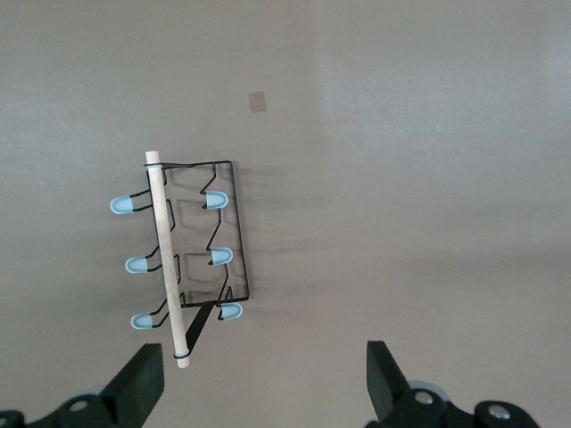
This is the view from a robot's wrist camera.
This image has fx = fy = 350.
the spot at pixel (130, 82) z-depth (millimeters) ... 517
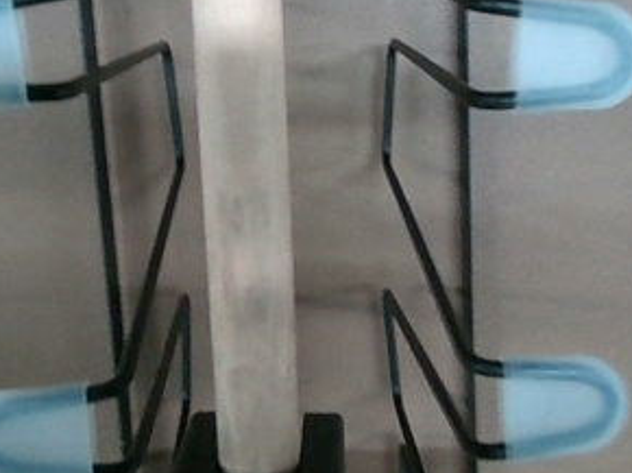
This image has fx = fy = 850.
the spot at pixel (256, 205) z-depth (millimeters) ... 125
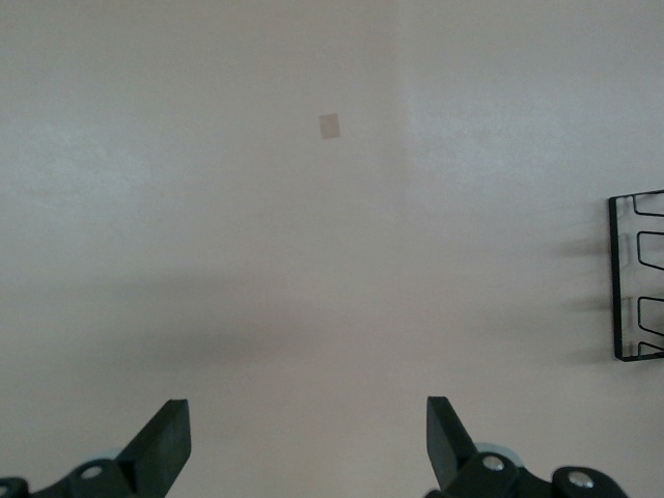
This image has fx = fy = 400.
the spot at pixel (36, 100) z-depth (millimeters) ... 508
